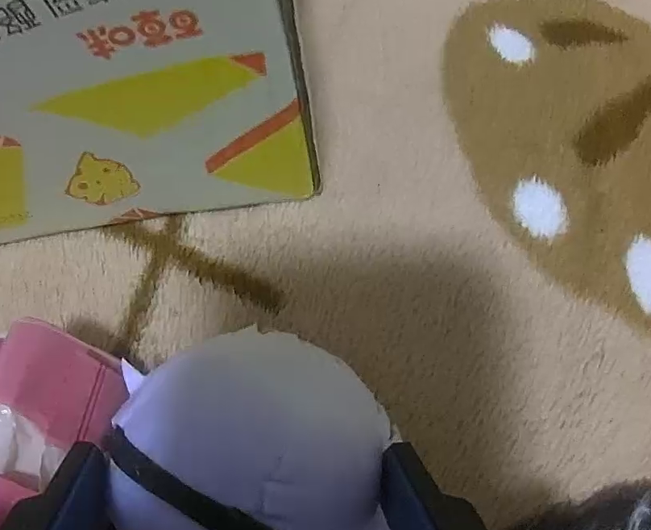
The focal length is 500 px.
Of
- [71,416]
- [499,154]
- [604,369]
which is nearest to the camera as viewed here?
[71,416]

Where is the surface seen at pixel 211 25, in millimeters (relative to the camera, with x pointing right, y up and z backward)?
(-21, 49, -91)

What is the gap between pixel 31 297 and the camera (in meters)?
0.16

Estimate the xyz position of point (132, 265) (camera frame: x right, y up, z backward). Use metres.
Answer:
(-0.065, 0.001, -0.160)

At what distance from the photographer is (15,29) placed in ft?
0.26

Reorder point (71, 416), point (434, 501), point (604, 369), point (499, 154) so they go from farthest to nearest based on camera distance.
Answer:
point (499, 154) → point (604, 369) → point (71, 416) → point (434, 501)

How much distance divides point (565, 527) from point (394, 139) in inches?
5.37

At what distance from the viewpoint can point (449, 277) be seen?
0.495 ft

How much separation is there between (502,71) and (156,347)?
16.5 cm

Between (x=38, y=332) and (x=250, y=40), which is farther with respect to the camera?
(x=38, y=332)

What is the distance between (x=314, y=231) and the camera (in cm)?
15.9

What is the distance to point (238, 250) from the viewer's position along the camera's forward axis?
6.25 inches

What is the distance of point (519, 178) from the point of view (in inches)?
6.39

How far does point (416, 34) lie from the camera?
18.9cm

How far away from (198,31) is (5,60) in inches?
1.69

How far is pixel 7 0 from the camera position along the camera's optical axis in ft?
0.23

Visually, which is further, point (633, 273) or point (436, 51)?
point (436, 51)

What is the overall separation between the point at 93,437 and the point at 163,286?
0.06m

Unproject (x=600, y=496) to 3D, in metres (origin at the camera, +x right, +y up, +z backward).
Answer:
(0.086, -0.065, -0.121)

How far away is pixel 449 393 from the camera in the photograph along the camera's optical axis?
5.43 inches

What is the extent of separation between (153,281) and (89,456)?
0.08m

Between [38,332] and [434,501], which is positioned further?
[38,332]

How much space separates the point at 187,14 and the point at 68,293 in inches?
4.44
